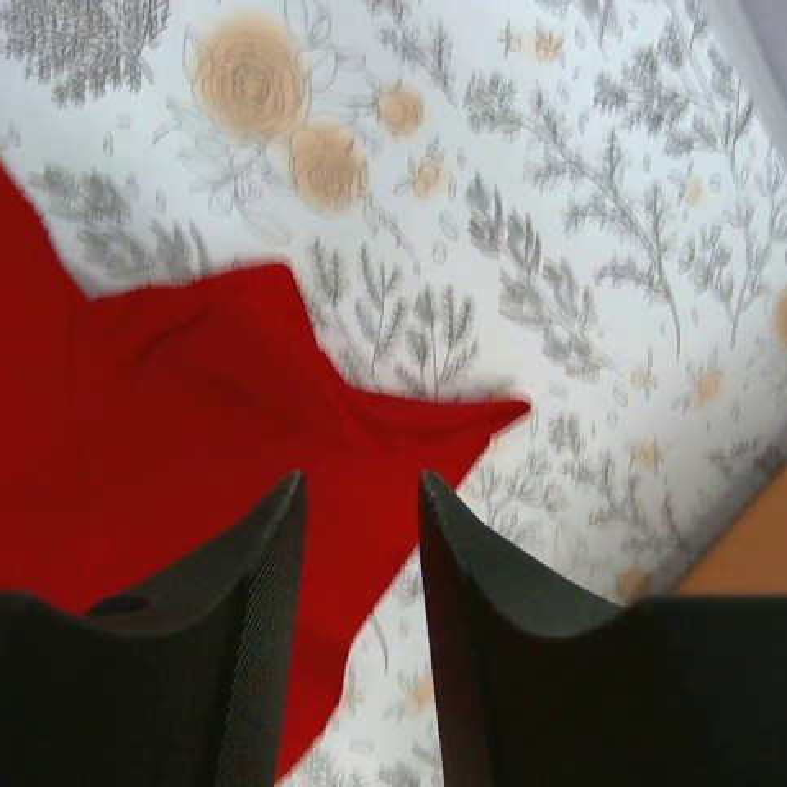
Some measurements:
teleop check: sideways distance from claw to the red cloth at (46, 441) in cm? 11.6 centimetres left
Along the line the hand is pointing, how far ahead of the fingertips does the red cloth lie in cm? about 5.7 centimetres
